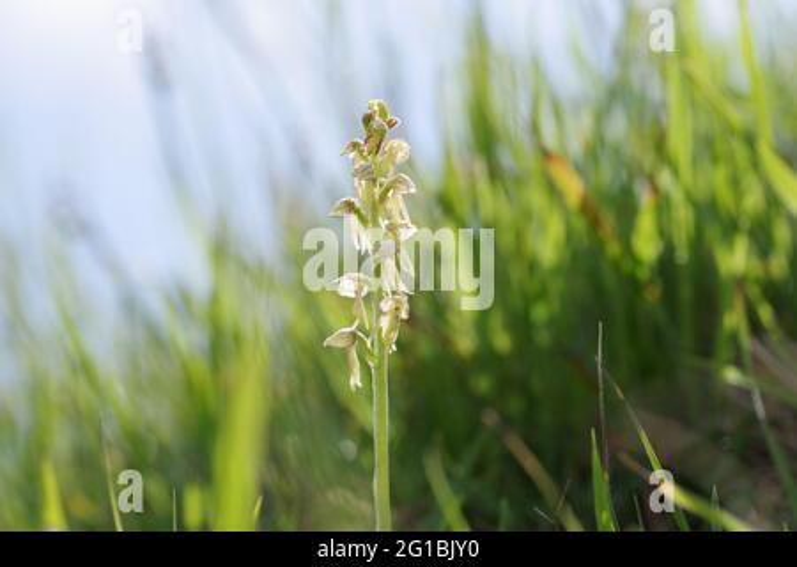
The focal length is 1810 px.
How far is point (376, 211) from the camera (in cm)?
48.5
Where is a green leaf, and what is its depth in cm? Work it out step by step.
Pixel: (601, 491)
Edges: (592, 429), (608, 530)
Size in pixels = sqrt((608 - 592)**2 + (530 - 429)**2) = 102 px
Actual size ~ 2.9 cm
Depth = focal length * actual size / size in pixels = 1810 * 2.9 / 102 = 51.5 cm
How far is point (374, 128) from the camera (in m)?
0.484
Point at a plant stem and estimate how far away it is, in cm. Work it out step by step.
Pixel: (381, 442)
Edges: (381, 346), (381, 530)
Size in pixels = 530 - 346 = 184 px
Actual size ~ 4.8 cm
Depth = focal length * actual size / size in pixels = 1810 * 4.8 / 184 = 47.2 cm
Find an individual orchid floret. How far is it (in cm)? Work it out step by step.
Pixel: (351, 351)
Edges: (342, 328), (358, 388)
Size in pixels = sqrt((358 - 342)**2 + (388 - 328)**2) = 62 px
Actual size ~ 1.7 cm
Depth = focal length * actual size / size in pixels = 1810 * 1.7 / 62 = 49.6 cm
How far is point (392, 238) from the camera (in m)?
0.479
